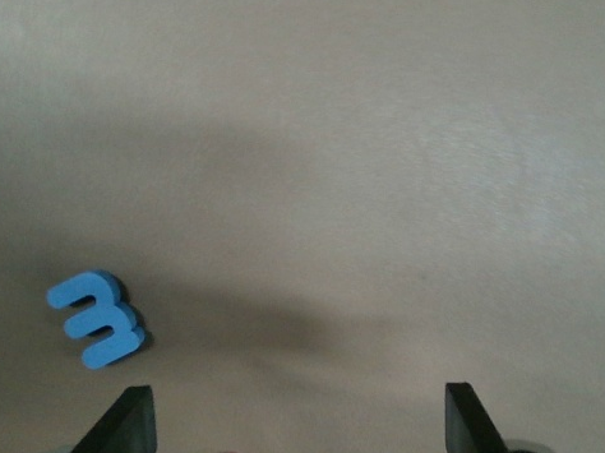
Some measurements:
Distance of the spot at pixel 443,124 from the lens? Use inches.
Close to 8in.
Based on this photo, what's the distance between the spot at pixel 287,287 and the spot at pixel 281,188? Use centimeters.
Around 4cm.
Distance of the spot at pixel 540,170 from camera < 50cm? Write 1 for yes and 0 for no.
1
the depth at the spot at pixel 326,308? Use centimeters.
Depth: 21cm.
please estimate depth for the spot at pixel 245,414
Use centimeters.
Close to 21cm.
